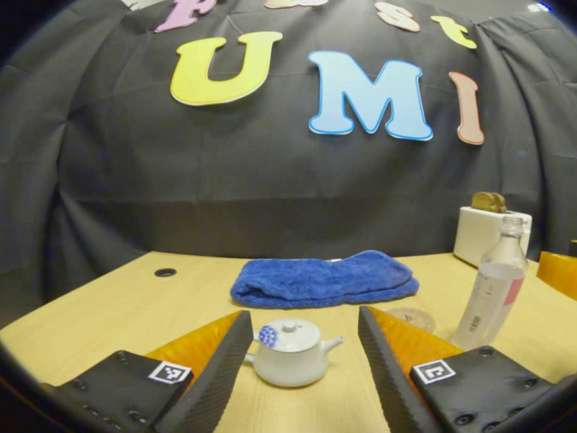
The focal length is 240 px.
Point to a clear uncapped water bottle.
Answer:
(493, 293)

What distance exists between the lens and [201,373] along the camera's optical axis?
7.2cm

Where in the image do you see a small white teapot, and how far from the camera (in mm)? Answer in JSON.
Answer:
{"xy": [289, 365], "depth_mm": 190}

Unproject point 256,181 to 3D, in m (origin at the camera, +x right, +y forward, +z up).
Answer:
(-0.085, 0.616, 0.104)

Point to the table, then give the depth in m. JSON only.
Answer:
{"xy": [128, 308], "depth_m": 0.324}

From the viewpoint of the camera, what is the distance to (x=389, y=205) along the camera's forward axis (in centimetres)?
63.1

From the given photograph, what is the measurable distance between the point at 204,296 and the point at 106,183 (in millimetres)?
541

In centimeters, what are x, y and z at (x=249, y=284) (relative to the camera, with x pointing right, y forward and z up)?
(-7.2, 40.6, -14.0)

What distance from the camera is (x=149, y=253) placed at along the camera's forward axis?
0.648m

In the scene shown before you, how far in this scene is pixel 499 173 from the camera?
0.603 m

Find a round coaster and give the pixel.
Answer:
(411,319)

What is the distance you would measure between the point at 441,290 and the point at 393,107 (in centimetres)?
57.6

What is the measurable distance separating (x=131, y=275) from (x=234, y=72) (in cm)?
68.8

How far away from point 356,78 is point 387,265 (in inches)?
23.61

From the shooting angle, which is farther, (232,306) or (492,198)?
(492,198)

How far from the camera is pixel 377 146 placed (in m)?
0.603

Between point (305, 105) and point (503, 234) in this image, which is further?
point (305, 105)

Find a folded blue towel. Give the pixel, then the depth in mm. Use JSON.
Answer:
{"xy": [323, 280], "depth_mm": 439}

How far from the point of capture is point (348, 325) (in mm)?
324

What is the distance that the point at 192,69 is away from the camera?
1.793 ft

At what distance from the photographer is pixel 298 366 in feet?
0.624

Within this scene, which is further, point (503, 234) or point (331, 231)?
point (331, 231)
